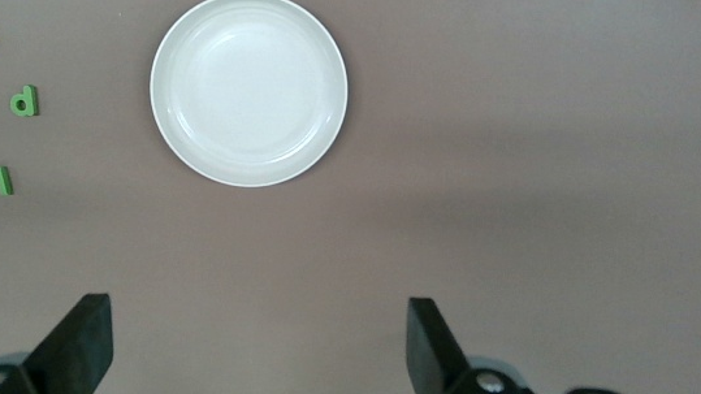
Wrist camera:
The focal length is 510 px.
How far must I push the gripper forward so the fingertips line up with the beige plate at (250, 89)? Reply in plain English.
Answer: In the gripper's forward direction, the gap from the tips to the beige plate at (250, 89) measures 37.3 cm.
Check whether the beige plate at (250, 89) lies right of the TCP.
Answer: nope
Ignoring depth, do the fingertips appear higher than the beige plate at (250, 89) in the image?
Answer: Nope.
